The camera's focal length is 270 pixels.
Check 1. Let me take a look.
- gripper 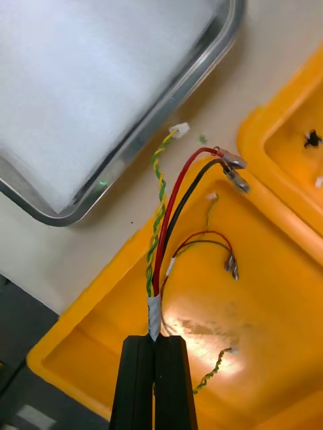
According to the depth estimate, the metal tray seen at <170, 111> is 208 millimeters from the camera.
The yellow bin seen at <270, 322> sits 306 millimeters from the camera.
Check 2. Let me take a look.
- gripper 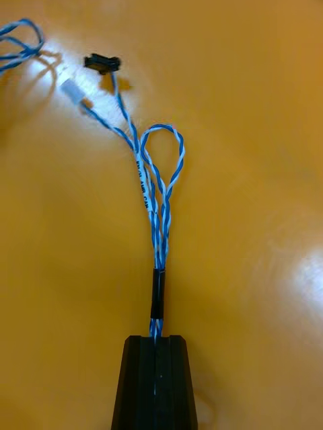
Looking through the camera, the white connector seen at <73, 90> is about 112 millimeters away.
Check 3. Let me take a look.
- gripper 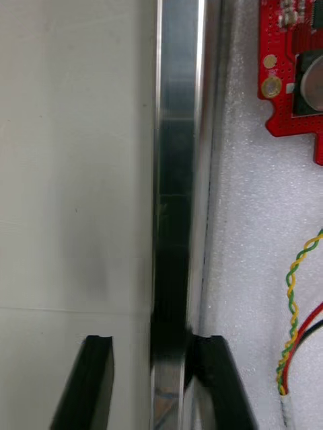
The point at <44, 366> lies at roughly 134 millimeters from the camera.
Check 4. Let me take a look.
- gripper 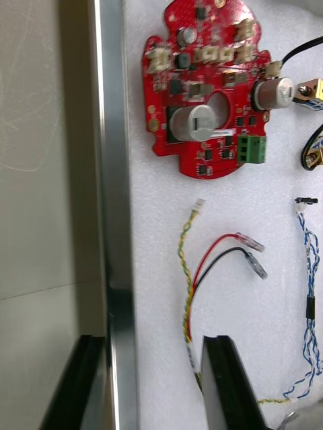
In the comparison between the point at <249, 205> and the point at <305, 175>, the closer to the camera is the point at <249, 205>.
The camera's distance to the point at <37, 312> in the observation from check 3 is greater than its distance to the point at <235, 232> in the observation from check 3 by 25 millimeters.
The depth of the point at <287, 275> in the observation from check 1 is 281 millimeters.
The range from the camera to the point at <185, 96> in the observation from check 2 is 108 millimeters.
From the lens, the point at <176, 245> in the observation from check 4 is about 160 millimeters away.
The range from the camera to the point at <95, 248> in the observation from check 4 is 134 millimeters.
